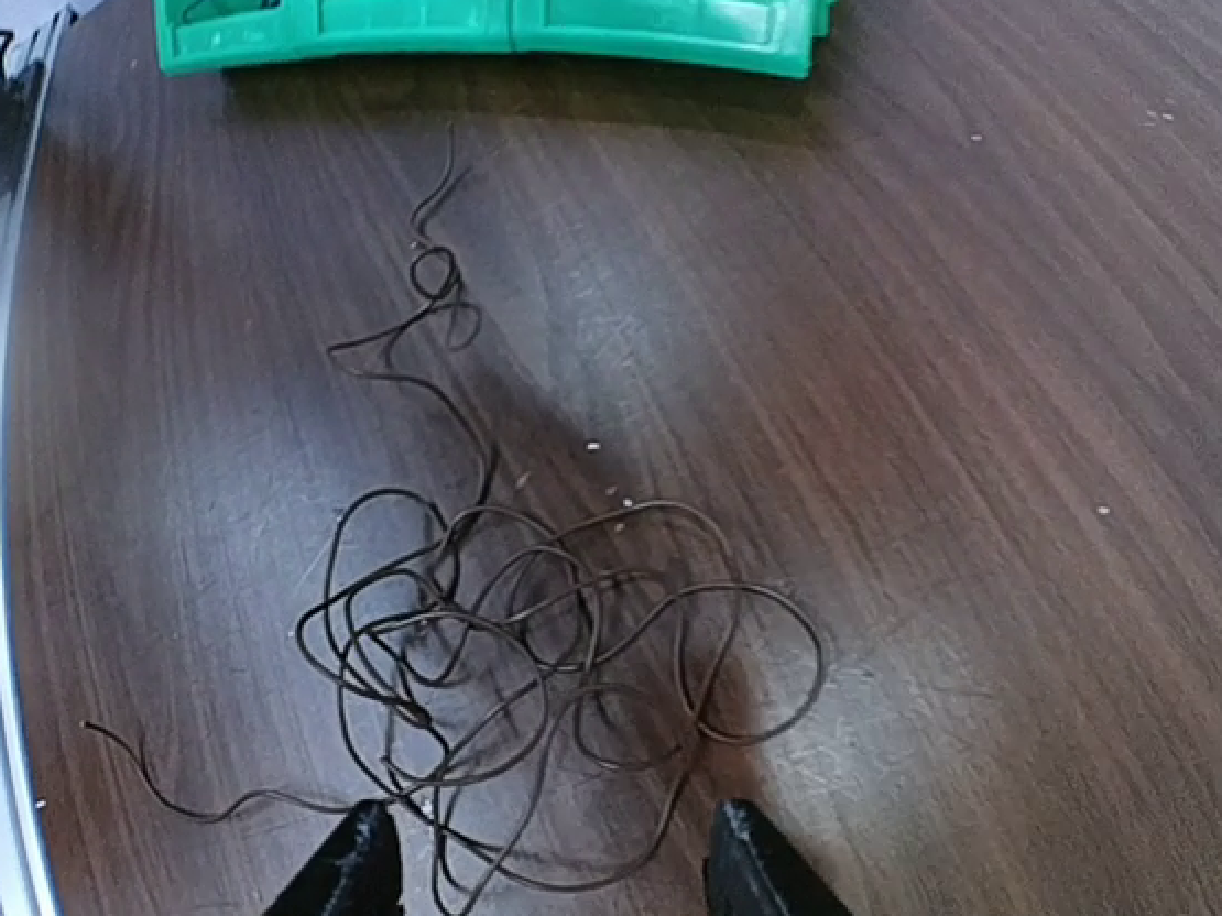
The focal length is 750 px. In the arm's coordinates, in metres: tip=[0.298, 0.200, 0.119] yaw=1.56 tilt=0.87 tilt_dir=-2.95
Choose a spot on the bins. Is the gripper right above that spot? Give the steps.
Bins: pixel (666, 27)
Spot straight below the gripper: (650, 802)
Offset right in the image ≈ 0.033 m
Offset up in the image ≈ 0.257 m
Image right, in the arm's axes = (cos(yaw), sin(yaw)) = (cos(1.56), sin(1.56)) = (0.011, 1.000)
Image up, in the arm's axes = (-sin(yaw), cos(yaw)) = (-1.000, 0.011)
Move = offset right × image right + offset up × image up = 0.033 × (0.011, 1.000) + 0.257 × (-1.000, 0.011) = (-0.257, 0.036) m
Goal = tip + move = (0.298, 0.200) + (-0.257, 0.036) = (0.041, 0.236) m
Distance to move = √((-0.257)² + 0.036²) = 0.260 m
Lined up (within 0.02 m)? 0.260 ≥ 0.02, so no
